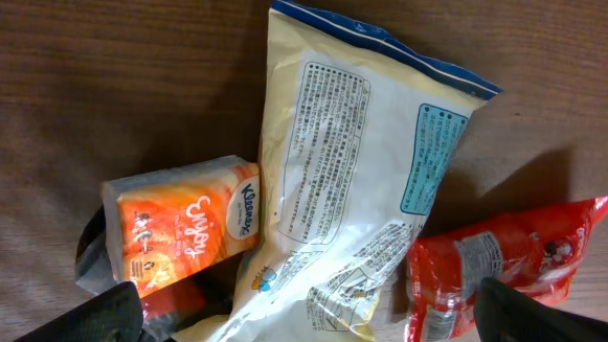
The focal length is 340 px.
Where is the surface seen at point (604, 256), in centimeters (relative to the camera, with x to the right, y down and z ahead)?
(26.7, 7.6, 29.2)

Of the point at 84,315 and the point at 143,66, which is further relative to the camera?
the point at 143,66

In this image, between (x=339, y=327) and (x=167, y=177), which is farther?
(x=339, y=327)

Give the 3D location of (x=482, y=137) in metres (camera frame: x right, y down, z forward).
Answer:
(0.121, -0.023, 0.227)

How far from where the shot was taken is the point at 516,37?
206mm

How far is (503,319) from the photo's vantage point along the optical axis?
0.263 feet

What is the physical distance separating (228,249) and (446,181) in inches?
6.02

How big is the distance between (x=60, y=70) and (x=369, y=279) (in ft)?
0.66

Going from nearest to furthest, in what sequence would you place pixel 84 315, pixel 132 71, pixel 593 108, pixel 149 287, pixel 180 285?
pixel 84 315 < pixel 149 287 < pixel 132 71 < pixel 180 285 < pixel 593 108

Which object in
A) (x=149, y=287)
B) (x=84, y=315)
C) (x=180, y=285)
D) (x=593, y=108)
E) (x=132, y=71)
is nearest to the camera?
(x=84, y=315)

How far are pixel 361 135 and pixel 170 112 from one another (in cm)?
10.4

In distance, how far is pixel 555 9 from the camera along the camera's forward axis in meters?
0.20

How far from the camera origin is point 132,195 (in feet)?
0.46

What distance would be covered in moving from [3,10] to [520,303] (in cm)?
23.0

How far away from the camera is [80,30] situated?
6.56 inches

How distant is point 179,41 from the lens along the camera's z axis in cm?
17.6

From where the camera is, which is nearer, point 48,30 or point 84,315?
point 84,315

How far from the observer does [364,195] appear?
6.52 inches

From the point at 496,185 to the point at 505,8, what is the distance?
0.12 metres

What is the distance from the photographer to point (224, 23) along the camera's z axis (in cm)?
17.6

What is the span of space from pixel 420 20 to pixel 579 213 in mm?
173

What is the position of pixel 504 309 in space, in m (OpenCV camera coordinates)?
(0.048, 0.033, 0.080)

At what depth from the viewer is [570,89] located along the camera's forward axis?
22.6 cm
